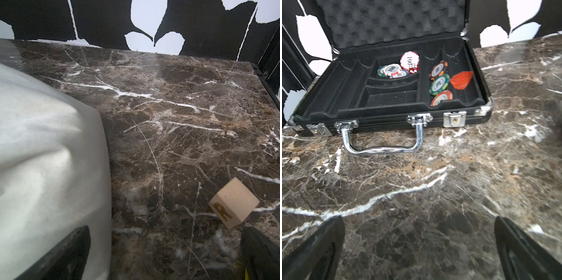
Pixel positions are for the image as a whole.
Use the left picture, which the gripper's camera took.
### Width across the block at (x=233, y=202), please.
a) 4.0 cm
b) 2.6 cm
a) 4.0 cm

